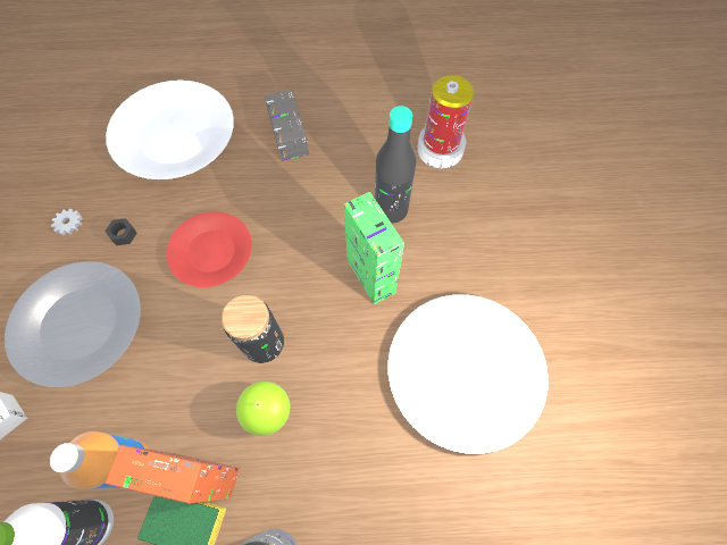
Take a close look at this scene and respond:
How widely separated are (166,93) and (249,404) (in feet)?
2.09

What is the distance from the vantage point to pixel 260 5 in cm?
104.0

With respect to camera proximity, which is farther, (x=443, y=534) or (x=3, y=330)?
(x=3, y=330)

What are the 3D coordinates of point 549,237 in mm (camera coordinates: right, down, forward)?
(317, -59, 808)

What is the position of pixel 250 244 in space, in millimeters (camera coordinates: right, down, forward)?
(-187, -46, 784)

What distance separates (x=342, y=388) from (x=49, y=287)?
1.622ft

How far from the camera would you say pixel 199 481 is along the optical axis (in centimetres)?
50.4

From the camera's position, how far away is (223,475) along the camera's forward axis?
58.5 cm

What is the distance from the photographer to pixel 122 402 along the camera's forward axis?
2.276 ft

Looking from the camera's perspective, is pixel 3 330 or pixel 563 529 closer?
pixel 563 529

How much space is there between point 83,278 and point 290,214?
1.141ft

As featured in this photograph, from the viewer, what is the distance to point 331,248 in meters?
0.80

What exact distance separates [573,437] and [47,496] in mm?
733

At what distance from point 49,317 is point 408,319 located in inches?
22.10

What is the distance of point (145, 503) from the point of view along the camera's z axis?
0.64 meters

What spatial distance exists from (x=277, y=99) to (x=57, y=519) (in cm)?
70.4

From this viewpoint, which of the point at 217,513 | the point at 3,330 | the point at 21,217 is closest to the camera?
the point at 217,513

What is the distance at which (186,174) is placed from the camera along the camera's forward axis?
828 millimetres

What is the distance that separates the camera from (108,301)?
2.471ft

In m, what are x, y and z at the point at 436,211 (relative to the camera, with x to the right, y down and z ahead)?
(0.128, -0.106, 0.828)

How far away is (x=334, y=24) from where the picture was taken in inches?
40.03

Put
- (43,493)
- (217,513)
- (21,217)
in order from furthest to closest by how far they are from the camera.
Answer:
1. (21,217)
2. (43,493)
3. (217,513)
